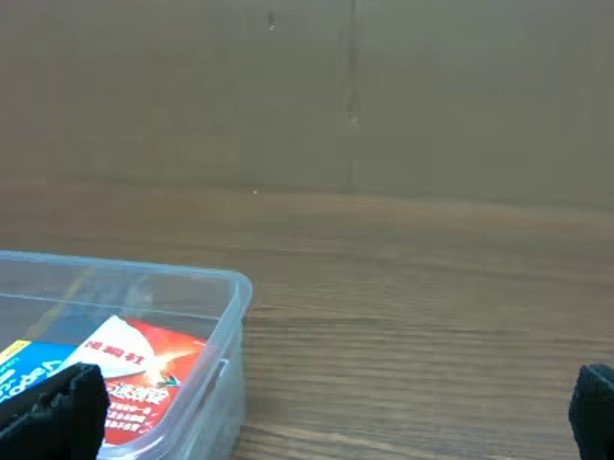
Where's the red packet relative to the claw, left or right? Format: JSON Answer: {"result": "left"}
Does the TCP fall short of the red packet after 300 millimeters along its heading? Format: JSON Answer: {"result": false}
